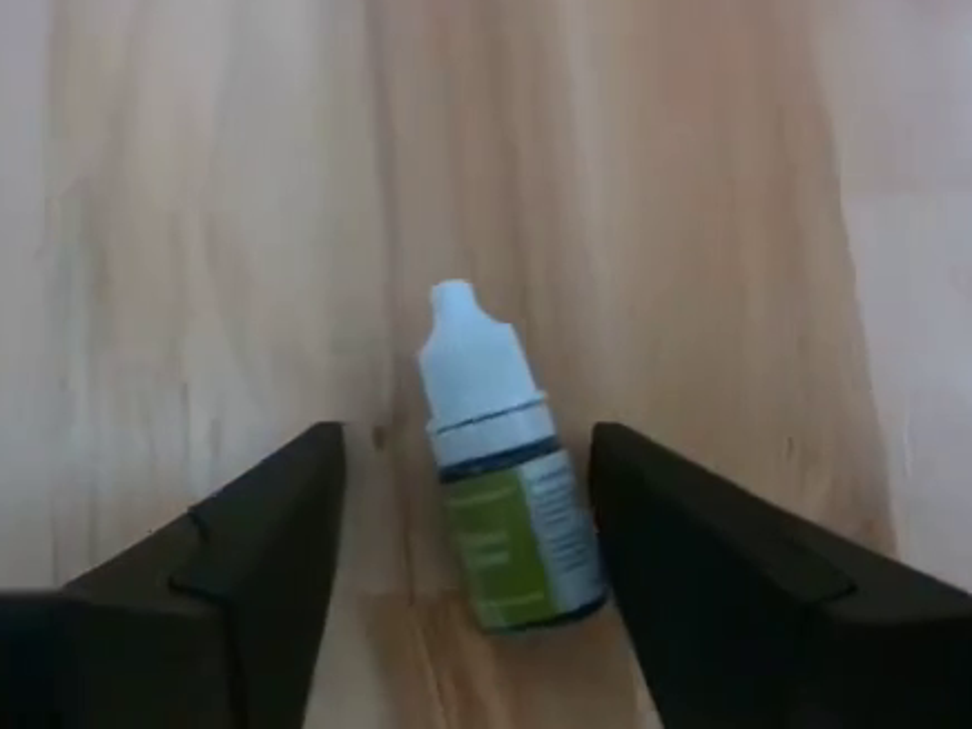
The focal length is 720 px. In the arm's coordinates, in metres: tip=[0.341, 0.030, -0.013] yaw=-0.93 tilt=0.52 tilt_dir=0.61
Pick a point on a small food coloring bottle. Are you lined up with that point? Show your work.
Small food coloring bottle: at (500, 511)
Where the gripper would land: (472, 461)
Offset right in the picture ≈ 0.002 m
Offset up in the picture ≈ -0.007 m
Picture right, in the arm's axes = (cos(yaw), sin(yaw)) = (cos(-0.93), sin(-0.93)) = (0.598, -0.802)
Picture up, in the arm's axes = (-sin(yaw), cos(yaw)) = (0.802, 0.598)
Move = offset right × picture right + offset up × picture up = 0.002 × (0.598, -0.802) + (-0.007) × (0.802, 0.598) = (-0.004, -0.006) m
New position = tip + move = (0.341, 0.030) + (-0.004, -0.006) = (0.337, 0.024) m
Distance to move = √((-0.004)² + (-0.006)²) = 0.007 m
Lined up (within 0.02 m)? 0.007 < 0.02, so yes
